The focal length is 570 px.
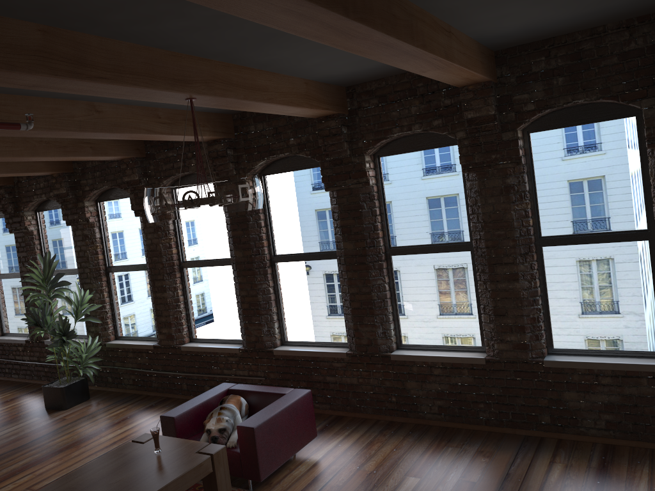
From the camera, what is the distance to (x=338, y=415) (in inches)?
238

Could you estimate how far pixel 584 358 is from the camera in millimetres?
4829

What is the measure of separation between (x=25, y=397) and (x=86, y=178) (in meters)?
3.37

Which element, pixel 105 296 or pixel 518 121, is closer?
pixel 518 121

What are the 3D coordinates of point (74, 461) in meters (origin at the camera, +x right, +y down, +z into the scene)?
(-2.57, 2.45, 5.75)

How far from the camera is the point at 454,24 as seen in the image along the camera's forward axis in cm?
386

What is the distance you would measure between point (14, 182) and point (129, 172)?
2808 millimetres

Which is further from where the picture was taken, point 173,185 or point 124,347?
point 124,347

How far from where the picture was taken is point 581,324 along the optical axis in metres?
4.91

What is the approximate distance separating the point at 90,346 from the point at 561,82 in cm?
670

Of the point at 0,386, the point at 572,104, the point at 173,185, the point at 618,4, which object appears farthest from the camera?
the point at 0,386

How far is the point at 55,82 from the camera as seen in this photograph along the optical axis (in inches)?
118

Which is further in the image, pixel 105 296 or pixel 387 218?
pixel 105 296

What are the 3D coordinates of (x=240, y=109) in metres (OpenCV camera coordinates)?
(-0.70, -0.89, 4.55)

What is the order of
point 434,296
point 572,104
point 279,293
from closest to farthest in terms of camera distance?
point 572,104, point 434,296, point 279,293

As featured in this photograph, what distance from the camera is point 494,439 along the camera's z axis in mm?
5051

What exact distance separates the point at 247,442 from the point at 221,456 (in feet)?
0.98

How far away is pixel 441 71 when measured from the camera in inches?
160

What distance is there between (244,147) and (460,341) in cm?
310

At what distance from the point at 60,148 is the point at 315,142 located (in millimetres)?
2779

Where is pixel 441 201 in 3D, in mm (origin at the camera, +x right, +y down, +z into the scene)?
(1096, -170, 5471)

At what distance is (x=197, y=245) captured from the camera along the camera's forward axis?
716cm

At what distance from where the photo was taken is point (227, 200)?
3596 mm
